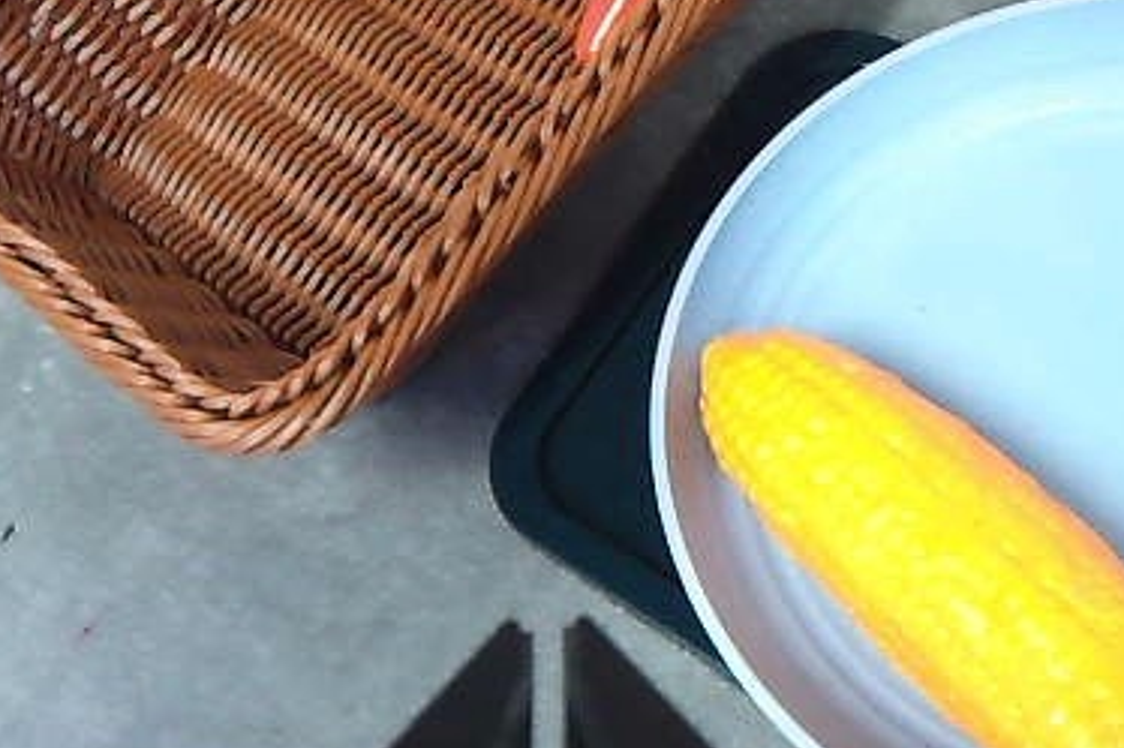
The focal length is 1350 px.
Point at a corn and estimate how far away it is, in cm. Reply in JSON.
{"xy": [984, 590], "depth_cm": 25.0}
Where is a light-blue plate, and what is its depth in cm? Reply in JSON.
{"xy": [1122, 220], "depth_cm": 31.3}
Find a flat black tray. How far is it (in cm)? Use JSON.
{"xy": [578, 446], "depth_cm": 33.2}
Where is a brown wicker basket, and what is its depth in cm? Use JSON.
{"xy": [187, 100], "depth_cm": 42.1}
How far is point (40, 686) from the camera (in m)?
0.349
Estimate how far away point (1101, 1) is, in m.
0.312
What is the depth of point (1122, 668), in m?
0.236
